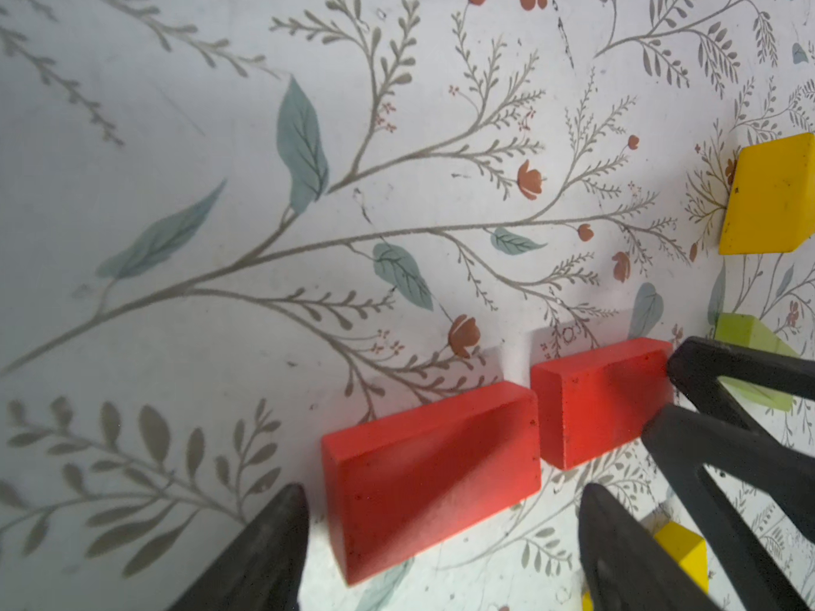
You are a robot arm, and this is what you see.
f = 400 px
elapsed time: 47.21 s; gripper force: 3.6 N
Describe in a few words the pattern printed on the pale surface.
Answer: Leafy branches with small flowers
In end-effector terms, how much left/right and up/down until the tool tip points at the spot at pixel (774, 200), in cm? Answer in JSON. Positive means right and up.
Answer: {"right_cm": 14.5, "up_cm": 3.9}
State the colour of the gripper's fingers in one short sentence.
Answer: The gripper's fingers are black.
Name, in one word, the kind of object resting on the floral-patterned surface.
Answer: Blocks
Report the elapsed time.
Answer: 47.21 s
